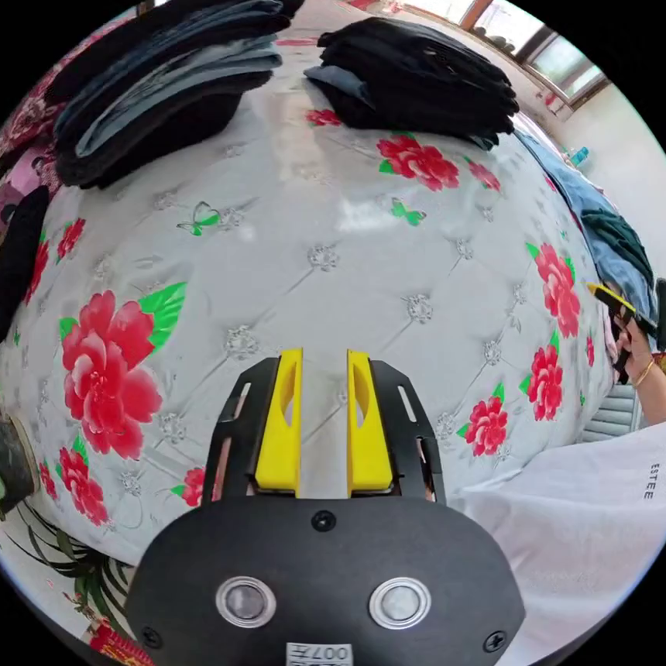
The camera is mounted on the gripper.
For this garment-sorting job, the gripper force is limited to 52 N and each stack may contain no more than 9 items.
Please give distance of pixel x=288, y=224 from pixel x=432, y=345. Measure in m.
That's roughly 0.23 meters.
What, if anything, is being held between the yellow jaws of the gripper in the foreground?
Nothing; the jaws are empty.
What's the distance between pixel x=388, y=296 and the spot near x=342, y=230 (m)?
Close to 0.10 meters.
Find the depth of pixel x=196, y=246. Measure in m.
Somewhere near 0.23 meters.
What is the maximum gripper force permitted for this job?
The maximum permitted gripper force is 52 N.
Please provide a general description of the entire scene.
A black gripper with yellow jaws extends over a pale surface decorated with red flowers and green butterflies. Stacks of folded dark and blue garments rest towards the far side, and more clothing lies to the right. A person's hand is visible at the right, and the leaves of a plant appear at the lower left.
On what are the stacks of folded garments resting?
The stacks of folded garments are resting on a pale covering with a floral pattern.
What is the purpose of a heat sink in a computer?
A heat sink draws heat away from components such as the processor to prevent overheating.
